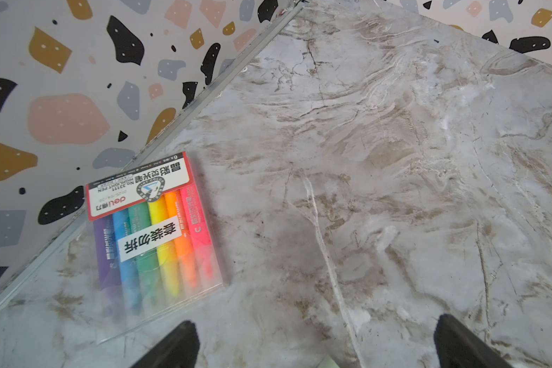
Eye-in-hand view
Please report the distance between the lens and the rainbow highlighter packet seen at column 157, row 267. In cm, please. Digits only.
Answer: 19.7
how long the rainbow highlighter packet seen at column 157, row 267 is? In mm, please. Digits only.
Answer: 133
